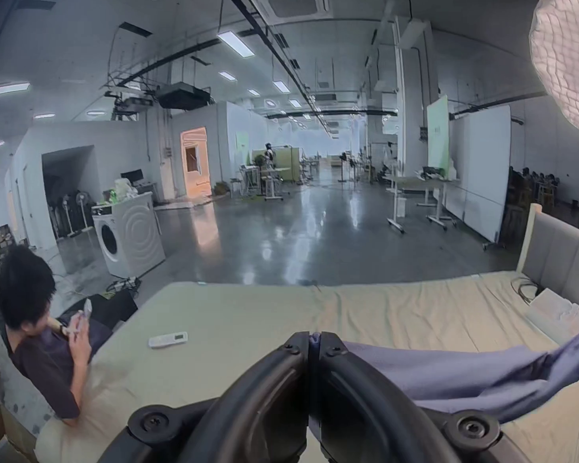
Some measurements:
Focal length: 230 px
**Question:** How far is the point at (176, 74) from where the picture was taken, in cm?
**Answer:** 536.5 cm.

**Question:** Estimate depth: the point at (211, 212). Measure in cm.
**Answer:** 493.0 cm.

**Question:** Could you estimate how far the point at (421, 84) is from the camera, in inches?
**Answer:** 171.4 in.

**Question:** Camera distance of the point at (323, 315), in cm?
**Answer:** 81.6 cm.

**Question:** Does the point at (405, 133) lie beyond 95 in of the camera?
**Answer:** Yes.

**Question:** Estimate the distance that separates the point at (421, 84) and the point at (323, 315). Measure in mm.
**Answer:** 6371 mm.

